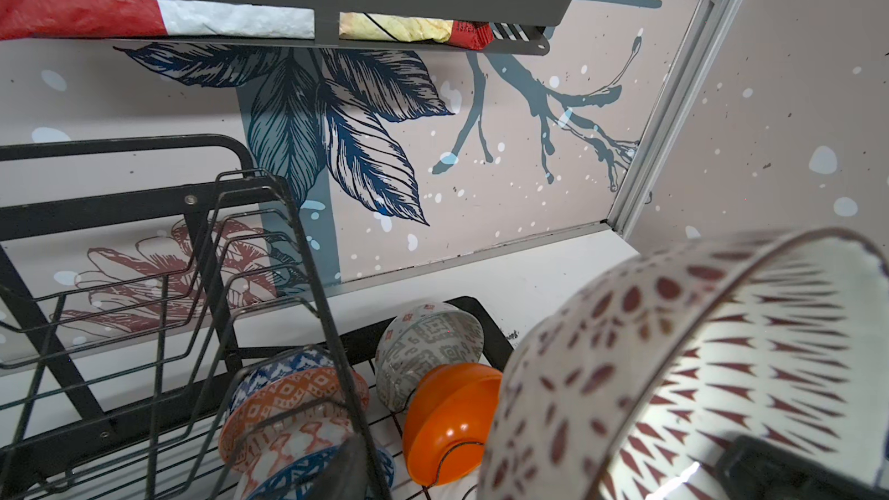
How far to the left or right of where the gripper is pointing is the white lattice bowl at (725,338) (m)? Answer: 0.083 m to the right.
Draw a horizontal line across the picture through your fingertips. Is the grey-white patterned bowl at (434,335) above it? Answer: Yes.
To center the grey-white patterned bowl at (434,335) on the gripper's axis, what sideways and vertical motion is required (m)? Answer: 0.014 m to the left, 0.142 m down.
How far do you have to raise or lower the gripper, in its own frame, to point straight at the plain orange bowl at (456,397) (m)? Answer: 0.149 m down.
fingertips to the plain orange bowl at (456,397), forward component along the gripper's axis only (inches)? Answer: Approx. 6.0 in.
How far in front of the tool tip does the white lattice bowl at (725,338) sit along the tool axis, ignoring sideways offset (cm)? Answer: Approx. 2.6 cm.
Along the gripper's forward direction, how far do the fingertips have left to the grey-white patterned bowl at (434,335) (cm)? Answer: Approx. 21.6 cm.
